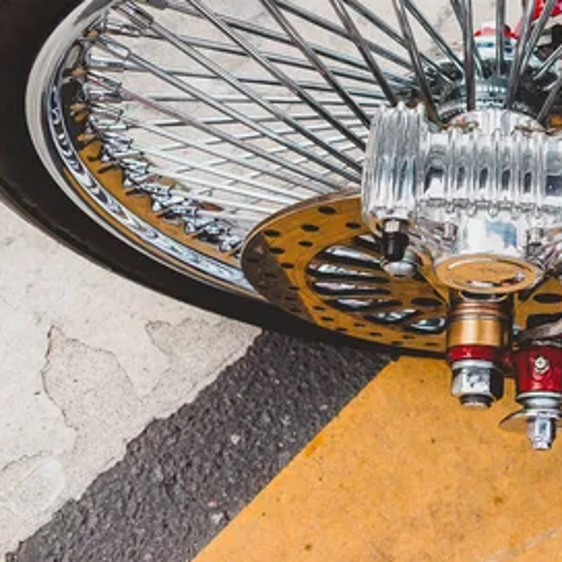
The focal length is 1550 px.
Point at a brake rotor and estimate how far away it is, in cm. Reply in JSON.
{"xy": [354, 279], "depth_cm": 77.7}
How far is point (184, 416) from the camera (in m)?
0.859
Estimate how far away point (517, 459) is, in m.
0.867
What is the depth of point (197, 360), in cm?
88.3
